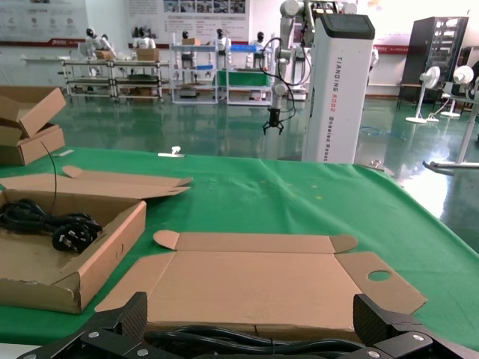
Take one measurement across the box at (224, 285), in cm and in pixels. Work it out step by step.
True span ≈ 34.0 cm
Endpoints: (118, 283), (415, 289)
Apparent span = √((415 − 118)² + (289 − 283)²) = 297 px
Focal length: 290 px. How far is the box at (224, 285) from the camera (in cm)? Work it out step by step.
Depth = focal length × true span ÷ apparent span = 290 × 34.0 ÷ 297 = 33.2 cm
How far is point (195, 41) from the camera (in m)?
5.014
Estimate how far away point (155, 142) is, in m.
3.357
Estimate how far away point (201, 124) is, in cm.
412.5
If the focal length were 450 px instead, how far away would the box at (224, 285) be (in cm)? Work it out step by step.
Depth = focal length × true span ÷ apparent span = 450 × 34.0 ÷ 297 = 51.5 cm
